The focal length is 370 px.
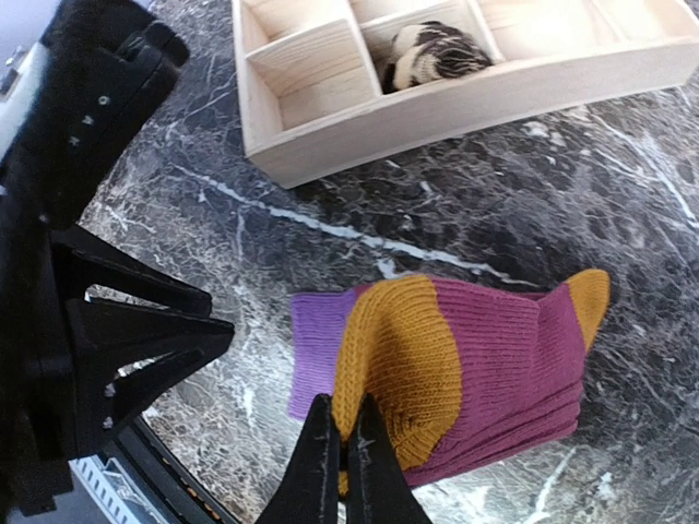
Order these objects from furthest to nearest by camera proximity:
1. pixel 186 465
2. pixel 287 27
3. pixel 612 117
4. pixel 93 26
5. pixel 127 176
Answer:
pixel 127 176
pixel 287 27
pixel 186 465
pixel 612 117
pixel 93 26

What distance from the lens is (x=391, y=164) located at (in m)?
0.227

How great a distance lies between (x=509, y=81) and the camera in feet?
0.551

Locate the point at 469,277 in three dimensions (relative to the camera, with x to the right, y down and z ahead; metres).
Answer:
(0.073, 0.008, 0.202)

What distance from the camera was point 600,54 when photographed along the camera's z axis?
0.480 ft

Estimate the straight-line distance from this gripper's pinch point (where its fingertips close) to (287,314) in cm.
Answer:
15.4

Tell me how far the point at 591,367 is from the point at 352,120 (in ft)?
0.617

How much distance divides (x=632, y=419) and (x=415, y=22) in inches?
11.03

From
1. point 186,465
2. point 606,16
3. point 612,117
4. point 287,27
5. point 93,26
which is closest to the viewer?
point 93,26

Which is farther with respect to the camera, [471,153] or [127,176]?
[127,176]

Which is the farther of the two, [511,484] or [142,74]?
[511,484]

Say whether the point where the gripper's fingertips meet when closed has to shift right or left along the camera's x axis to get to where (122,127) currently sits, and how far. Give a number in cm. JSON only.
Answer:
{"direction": "left", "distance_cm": 4.3}

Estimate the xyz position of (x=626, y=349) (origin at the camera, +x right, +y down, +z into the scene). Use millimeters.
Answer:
(163, 49, 165)

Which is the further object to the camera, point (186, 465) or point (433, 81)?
point (186, 465)

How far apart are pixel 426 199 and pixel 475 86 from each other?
73 millimetres

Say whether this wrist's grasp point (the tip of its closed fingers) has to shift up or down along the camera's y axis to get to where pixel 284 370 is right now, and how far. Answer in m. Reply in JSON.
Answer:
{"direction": "down", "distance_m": 0.037}

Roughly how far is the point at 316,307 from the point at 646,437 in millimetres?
218

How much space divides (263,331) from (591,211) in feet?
0.709

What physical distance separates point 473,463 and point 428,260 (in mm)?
116

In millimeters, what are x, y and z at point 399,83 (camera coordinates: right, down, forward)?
(33, -99, 188)

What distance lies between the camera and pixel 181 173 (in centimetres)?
28.1

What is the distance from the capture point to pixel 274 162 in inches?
8.22

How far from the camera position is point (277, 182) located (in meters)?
0.235

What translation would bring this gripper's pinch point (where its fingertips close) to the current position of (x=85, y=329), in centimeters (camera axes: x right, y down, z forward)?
(-6.6, -1.3, -0.1)

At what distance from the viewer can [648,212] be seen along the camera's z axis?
0.172 metres

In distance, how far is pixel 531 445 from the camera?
6.52 inches

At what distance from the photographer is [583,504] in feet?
0.506
